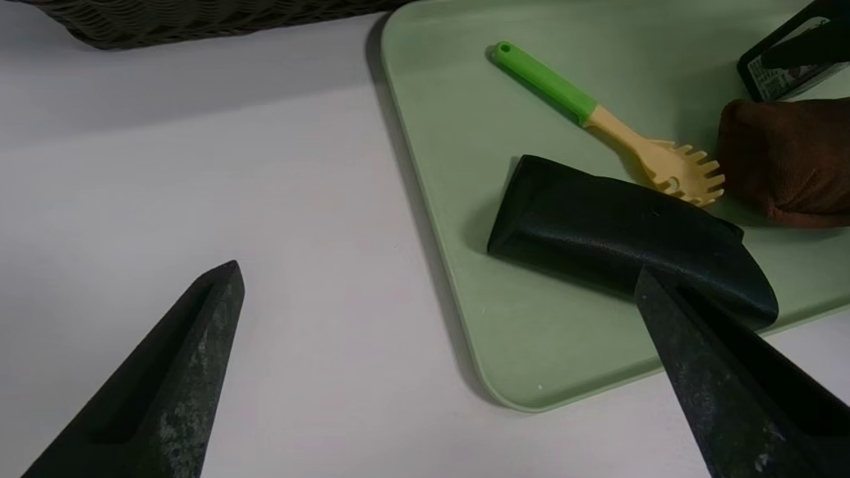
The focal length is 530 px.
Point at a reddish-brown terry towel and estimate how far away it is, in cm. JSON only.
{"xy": [820, 158], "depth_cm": 31.1}
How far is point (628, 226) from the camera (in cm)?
30.7
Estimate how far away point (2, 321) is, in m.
0.27
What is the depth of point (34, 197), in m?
0.29
